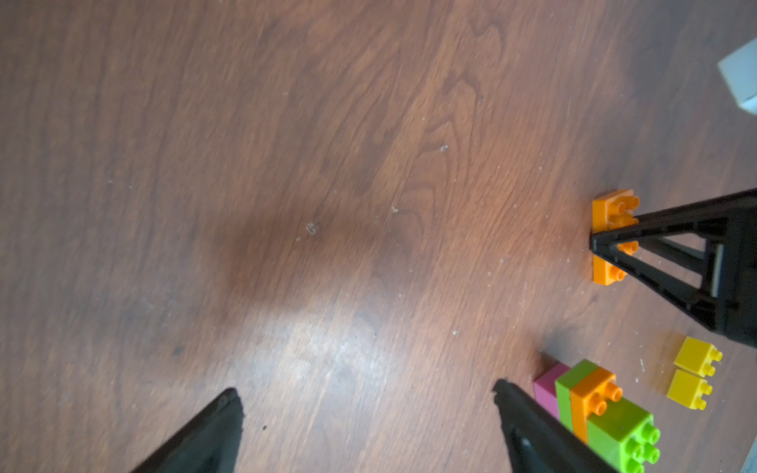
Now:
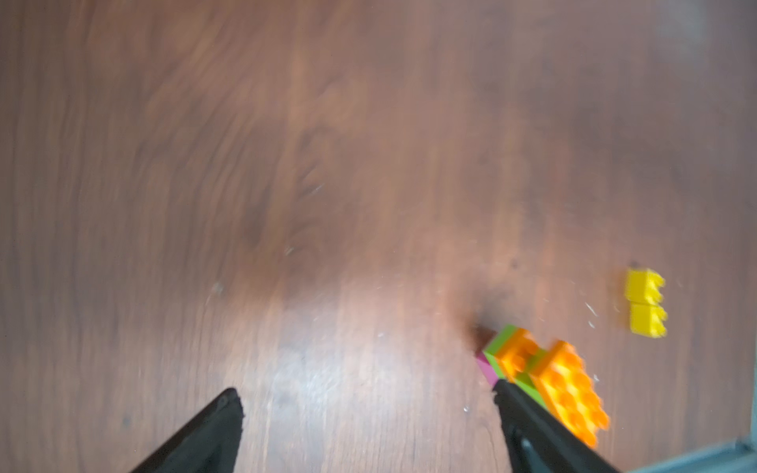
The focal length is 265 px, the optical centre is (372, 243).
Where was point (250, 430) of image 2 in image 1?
[303, 397]
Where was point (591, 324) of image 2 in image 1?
[637, 379]
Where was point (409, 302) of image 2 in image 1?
[491, 306]
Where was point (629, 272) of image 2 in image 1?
[687, 338]
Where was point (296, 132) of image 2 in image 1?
[440, 72]
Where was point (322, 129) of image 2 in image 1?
[467, 79]
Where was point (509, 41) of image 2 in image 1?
[672, 50]
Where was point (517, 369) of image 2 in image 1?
[595, 411]
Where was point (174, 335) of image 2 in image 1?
[253, 268]
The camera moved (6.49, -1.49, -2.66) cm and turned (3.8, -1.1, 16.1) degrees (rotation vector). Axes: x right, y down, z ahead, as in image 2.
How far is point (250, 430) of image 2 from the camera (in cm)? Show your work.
Same point in image 1: (303, 397)
Lens distortion: small, but non-square pixels can throw off triangulation
Depth by eye ≈ 16.4 cm
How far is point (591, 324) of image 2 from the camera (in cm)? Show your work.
Same point in image 1: (637, 379)
Lens distortion: small, but non-square pixels can throw off triangulation
Depth by eye ≈ 27.7 cm
